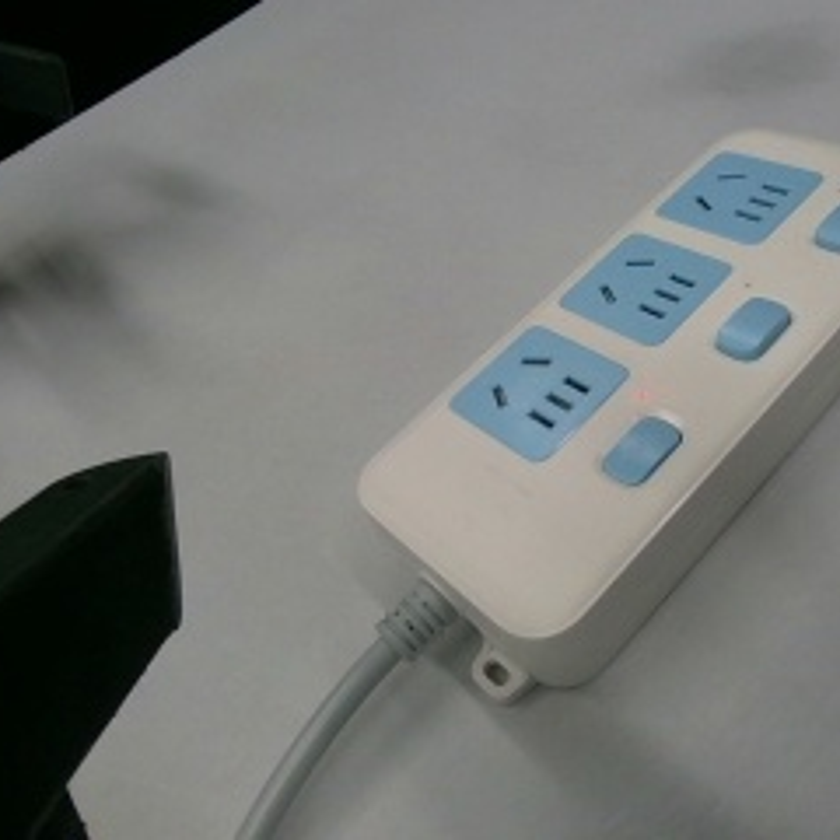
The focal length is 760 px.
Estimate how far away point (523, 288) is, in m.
0.26
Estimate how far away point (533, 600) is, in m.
0.15
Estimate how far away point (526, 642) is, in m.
0.15
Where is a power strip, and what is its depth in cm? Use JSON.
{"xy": [561, 484], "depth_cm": 16.9}
